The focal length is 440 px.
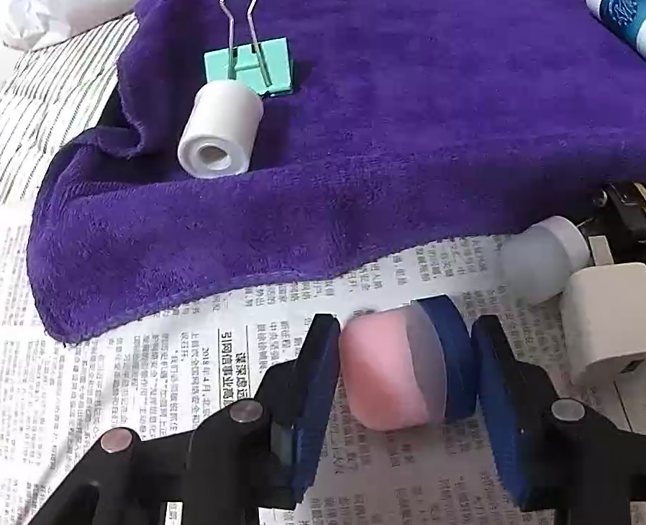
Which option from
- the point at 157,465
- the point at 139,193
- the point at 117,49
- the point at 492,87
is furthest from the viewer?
the point at 117,49

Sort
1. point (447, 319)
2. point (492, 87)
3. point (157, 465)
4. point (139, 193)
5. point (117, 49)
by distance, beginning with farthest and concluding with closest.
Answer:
point (117, 49), point (492, 87), point (139, 193), point (447, 319), point (157, 465)

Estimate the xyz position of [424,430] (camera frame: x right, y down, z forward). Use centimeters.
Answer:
(2.7, 4.9, 11.8)

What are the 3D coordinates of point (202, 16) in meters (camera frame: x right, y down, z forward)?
(-0.080, -0.146, 0.234)

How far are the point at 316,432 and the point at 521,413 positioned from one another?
0.138ft

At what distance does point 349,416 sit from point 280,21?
220 mm

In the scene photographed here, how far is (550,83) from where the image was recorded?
176mm

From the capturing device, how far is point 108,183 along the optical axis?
0.486ft

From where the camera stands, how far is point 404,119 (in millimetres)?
175

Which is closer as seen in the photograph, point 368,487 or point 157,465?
point 157,465

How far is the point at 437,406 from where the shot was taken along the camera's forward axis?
10.6 centimetres

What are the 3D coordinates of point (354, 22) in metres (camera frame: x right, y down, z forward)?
(0.013, -0.134, 0.222)

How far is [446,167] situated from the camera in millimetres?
121

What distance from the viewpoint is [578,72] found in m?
0.177

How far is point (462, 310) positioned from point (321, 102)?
0.112 m

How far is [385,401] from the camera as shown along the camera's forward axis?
10.7 cm

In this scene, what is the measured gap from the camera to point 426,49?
0.199m

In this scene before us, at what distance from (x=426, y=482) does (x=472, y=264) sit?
0.238ft

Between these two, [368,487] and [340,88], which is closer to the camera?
[368,487]

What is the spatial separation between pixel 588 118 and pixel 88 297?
0.216 m

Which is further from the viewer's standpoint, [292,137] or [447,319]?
[292,137]

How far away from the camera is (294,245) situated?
13.8 centimetres

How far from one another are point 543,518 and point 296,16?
0.883ft
